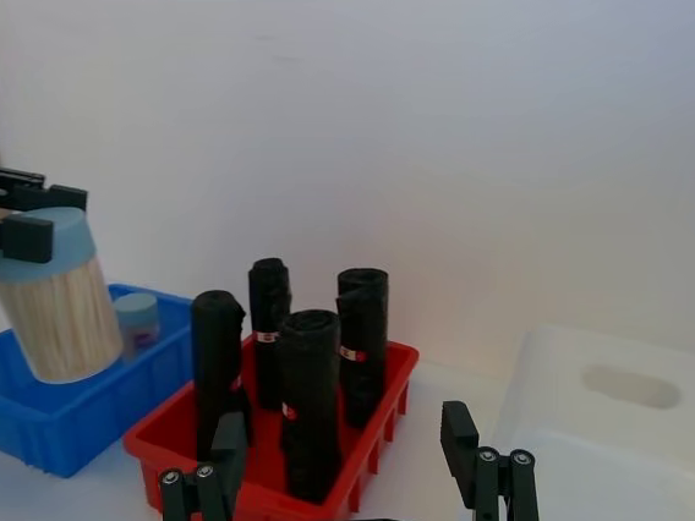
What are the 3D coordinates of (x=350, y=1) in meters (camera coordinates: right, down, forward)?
(0.003, -0.274, 0.514)

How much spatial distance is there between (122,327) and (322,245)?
0.256m

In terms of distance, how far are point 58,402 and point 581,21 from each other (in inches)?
25.35

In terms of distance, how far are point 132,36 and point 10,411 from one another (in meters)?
0.491

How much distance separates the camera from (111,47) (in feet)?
2.140

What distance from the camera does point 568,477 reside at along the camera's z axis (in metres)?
0.429

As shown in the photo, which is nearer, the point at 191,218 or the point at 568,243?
the point at 568,243

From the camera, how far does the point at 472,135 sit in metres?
0.506

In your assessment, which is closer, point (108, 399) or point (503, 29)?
point (108, 399)

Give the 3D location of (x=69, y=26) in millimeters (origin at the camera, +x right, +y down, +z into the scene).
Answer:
(-392, -330, 668)

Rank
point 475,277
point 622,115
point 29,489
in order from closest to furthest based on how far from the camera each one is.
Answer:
1. point 29,489
2. point 622,115
3. point 475,277

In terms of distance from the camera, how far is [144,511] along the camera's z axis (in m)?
0.380

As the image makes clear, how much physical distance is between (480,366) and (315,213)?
27.7 centimetres

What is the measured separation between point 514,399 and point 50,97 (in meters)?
0.770

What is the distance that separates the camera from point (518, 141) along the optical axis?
1.610 feet

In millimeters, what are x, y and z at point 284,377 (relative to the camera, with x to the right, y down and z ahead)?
(-47, 86, 353)

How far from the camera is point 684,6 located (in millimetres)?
409

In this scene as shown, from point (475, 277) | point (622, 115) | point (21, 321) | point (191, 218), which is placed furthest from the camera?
point (191, 218)

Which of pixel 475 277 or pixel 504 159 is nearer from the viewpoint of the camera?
pixel 504 159

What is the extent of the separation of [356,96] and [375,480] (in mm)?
398

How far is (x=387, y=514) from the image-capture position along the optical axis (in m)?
0.392

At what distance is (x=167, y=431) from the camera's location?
39.4 cm

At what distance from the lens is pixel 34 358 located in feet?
0.764
